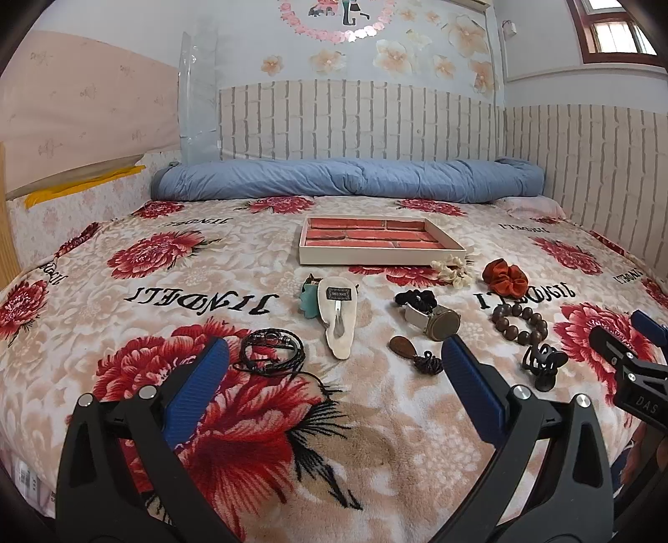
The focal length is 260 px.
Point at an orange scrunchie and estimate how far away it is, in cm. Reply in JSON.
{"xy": [506, 280], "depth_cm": 38.0}
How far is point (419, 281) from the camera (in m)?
0.428
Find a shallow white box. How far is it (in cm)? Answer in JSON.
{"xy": [312, 255], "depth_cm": 46.0}
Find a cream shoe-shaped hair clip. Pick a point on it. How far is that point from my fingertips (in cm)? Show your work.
Where the fingertips would meet: at (333, 333), depth ≈ 13.1 cm
Cream shoe-shaped hair clip: at (337, 295), depth ≈ 32.7 cm
Forward = object depth − fingertip depth = 32.7 − 13.1 = 19.6 cm
Right of the fingertips ≈ 0.5 cm
Down from the fingertips ≈ 0.2 cm
Total distance = √(forward² + right² + down²) = √(19.6² + 0.5² + 0.2²) = 19.6 cm
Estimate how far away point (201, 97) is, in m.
1.152
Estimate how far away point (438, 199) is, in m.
1.057
